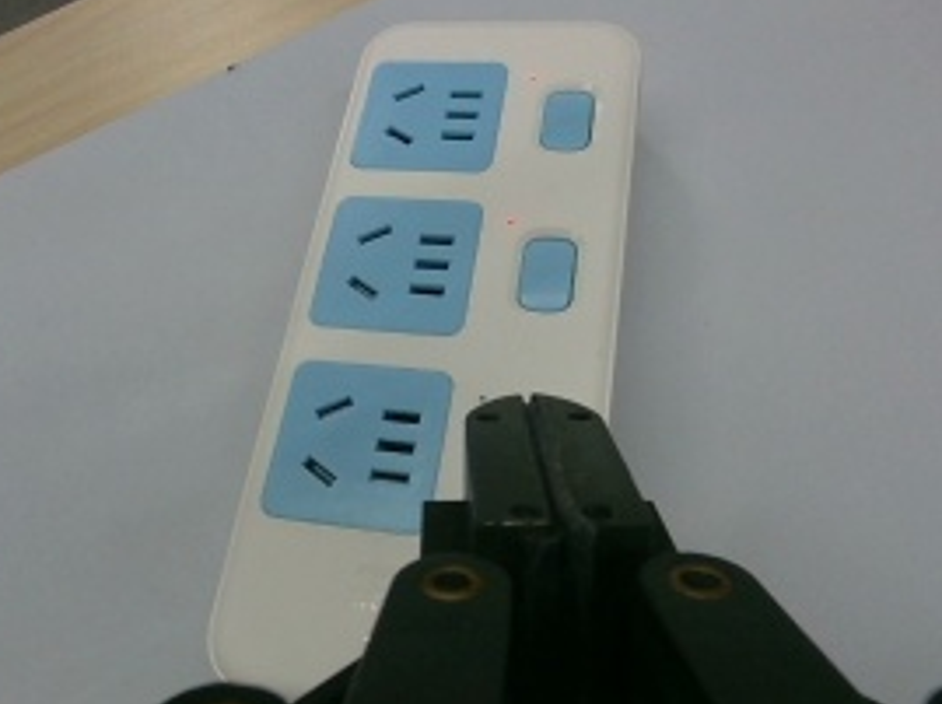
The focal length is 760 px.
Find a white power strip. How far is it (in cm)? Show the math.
Position in the image: (456, 299)
Endpoints: (293, 320), (607, 404)
Span in pixels = sqrt((607 - 293)^2 + (404 - 320)^2) = 325 px
Actual span: about 6.9 cm
Depth = focal length * actual span / span in pixels = 760 * 6.9 / 325 = 16.1 cm
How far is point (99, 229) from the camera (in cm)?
22.2
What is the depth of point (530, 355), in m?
0.154
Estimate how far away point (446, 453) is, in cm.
14.8
